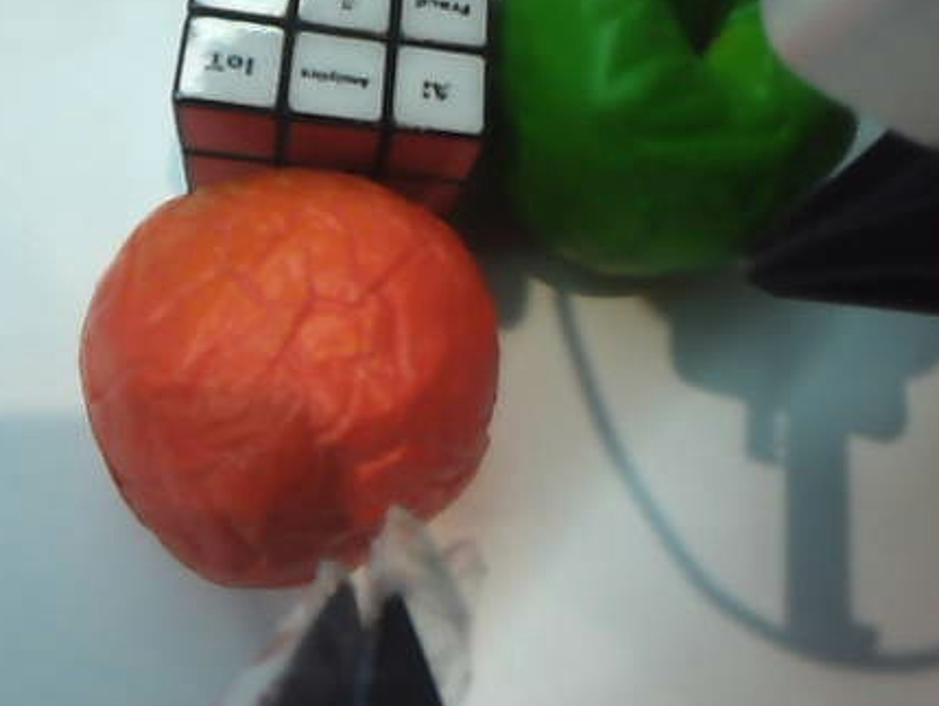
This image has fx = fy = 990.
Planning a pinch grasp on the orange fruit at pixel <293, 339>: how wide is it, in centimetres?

6.7 centimetres.

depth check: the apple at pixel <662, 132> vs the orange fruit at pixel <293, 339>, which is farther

The apple.

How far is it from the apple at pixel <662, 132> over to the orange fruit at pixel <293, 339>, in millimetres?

79 millimetres.

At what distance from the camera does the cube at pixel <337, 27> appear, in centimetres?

18.3 centimetres.

